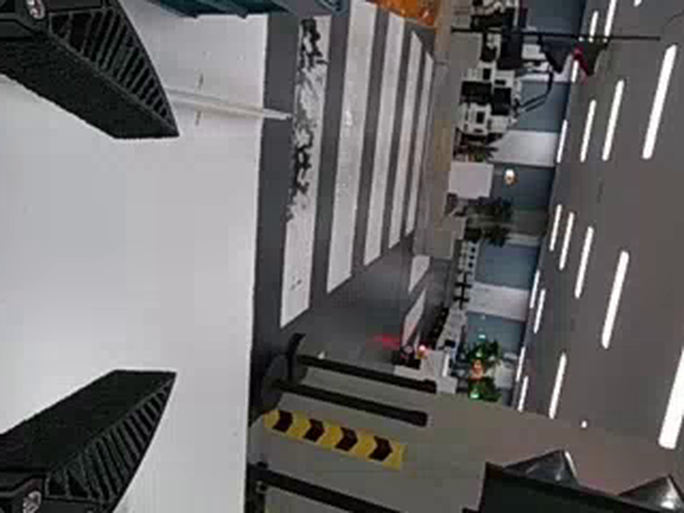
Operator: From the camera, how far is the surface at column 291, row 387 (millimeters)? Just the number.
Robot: 2533
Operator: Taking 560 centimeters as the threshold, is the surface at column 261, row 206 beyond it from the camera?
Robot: No
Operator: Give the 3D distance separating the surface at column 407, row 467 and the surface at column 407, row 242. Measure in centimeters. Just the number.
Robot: 407.6
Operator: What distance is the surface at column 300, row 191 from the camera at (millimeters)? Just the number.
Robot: 2621
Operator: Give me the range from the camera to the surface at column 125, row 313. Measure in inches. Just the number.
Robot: 17.3
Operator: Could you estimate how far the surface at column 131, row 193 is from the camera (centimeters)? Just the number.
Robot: 42.4
